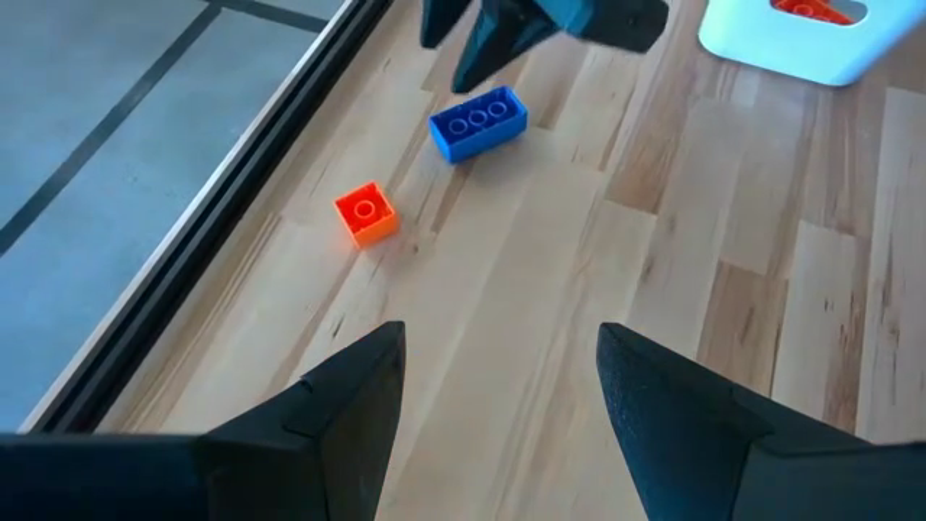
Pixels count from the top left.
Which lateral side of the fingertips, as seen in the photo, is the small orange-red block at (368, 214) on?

Left

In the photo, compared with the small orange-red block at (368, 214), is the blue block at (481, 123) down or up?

Up

